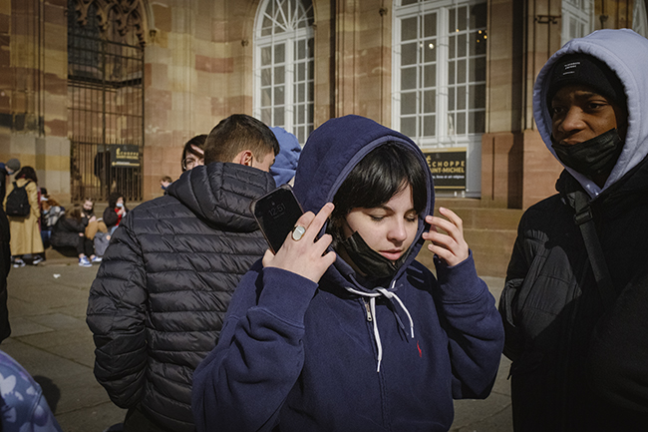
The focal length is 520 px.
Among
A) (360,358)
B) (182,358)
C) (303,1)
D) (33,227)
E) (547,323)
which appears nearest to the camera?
(360,358)

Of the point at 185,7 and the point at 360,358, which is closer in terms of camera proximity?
the point at 360,358

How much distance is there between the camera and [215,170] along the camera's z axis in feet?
7.61

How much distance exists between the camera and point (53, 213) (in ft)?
40.4

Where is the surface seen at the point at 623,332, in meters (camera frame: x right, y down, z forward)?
(0.77, 0.30, 1.33)

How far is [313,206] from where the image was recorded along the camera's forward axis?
1.49 m

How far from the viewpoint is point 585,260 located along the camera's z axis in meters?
1.75

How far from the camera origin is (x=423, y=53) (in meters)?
12.0

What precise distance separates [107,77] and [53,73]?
1158 centimetres

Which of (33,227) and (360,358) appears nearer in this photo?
(360,358)

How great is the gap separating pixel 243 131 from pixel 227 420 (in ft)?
5.56

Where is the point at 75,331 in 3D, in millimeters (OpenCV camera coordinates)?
(-2891, 1344, 6027)

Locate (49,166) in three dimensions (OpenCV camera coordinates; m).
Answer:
(-7.07, -1.28, 13.35)

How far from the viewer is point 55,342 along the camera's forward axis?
18.3 feet

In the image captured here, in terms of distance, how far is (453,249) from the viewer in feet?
4.80

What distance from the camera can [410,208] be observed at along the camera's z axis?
1.50m

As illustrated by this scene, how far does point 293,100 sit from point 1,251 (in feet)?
38.9

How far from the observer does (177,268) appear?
220cm

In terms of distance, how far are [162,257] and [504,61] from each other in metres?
9.84

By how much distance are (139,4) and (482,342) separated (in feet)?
53.1

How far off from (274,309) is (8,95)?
14.1 m

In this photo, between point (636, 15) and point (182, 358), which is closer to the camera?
point (182, 358)

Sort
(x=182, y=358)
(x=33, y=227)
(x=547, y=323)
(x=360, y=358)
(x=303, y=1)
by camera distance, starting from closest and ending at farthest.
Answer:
(x=360, y=358)
(x=547, y=323)
(x=182, y=358)
(x=33, y=227)
(x=303, y=1)
